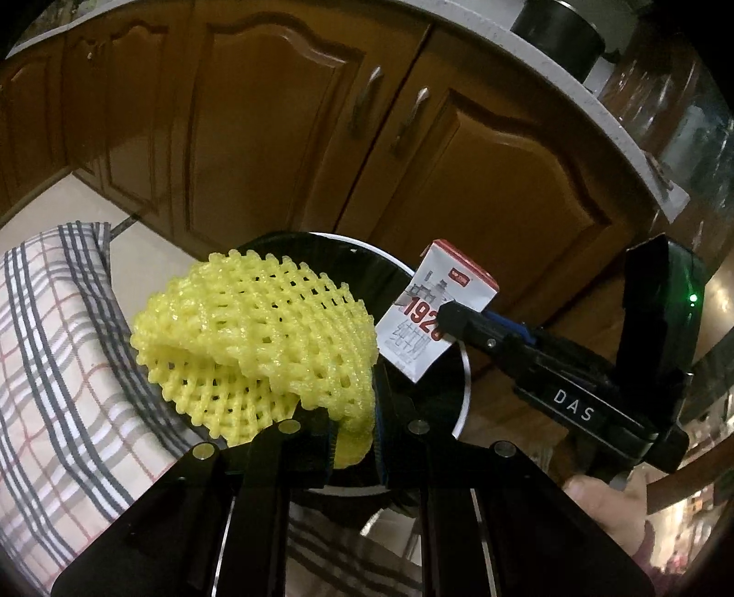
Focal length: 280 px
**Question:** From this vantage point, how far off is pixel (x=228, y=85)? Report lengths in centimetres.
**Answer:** 35.8 centimetres.

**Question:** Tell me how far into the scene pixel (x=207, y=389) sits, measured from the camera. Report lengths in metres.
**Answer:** 0.110 metres.

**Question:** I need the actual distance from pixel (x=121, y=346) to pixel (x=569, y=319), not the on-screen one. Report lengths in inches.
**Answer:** 27.4 inches.

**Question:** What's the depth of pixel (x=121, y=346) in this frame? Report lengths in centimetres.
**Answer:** 15.4 centimetres.

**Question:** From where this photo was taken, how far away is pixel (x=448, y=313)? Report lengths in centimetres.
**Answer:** 15.4 centimetres.

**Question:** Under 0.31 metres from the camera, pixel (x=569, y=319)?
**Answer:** No.

